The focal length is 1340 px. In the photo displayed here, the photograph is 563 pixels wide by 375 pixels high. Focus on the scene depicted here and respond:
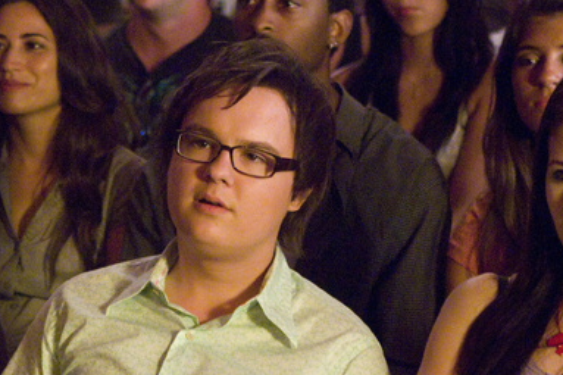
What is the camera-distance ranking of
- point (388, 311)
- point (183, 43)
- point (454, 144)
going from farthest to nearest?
point (183, 43), point (454, 144), point (388, 311)

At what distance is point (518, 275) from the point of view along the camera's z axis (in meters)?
1.88

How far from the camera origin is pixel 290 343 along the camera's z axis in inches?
70.4

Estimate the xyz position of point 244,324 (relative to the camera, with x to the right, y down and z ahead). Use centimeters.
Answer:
(-5, 18, 182)

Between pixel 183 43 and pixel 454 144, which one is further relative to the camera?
pixel 183 43

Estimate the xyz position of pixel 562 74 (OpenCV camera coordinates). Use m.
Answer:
(0.52, -0.21, 2.51)

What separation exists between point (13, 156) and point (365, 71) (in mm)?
982

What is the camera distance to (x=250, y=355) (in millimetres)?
1796

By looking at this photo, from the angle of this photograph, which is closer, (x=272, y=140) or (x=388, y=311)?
(x=272, y=140)

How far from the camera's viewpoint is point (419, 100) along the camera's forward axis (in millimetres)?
3234

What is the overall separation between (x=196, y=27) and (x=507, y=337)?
6.85ft

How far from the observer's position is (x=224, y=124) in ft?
6.08

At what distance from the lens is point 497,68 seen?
2.58 metres

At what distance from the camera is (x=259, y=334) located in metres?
1.81

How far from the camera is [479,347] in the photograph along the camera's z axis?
1820mm

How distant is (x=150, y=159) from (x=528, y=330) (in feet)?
2.24

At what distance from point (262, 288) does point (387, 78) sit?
1.55m

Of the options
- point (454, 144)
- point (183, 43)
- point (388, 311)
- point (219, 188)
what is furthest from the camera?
point (183, 43)

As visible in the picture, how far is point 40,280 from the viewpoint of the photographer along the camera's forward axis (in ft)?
8.50

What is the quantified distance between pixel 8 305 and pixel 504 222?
962 mm

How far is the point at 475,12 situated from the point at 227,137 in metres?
1.56

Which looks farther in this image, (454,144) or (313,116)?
(454,144)

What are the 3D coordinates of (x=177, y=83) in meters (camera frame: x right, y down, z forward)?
(-0.27, -0.27, 3.40)
